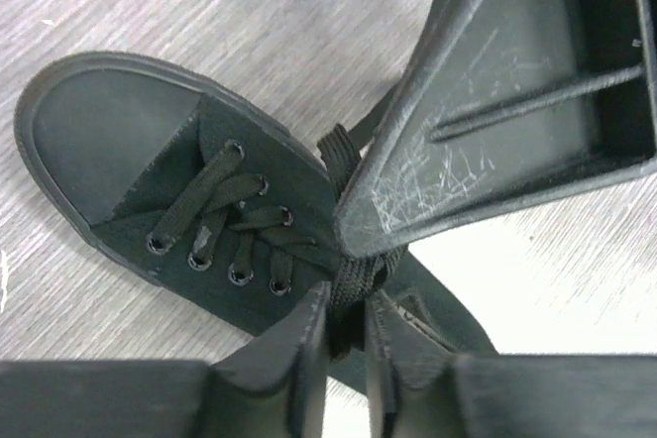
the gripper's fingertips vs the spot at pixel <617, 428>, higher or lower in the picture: higher
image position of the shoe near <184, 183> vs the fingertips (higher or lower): higher
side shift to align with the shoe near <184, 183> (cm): left 6
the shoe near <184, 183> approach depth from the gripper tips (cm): 4
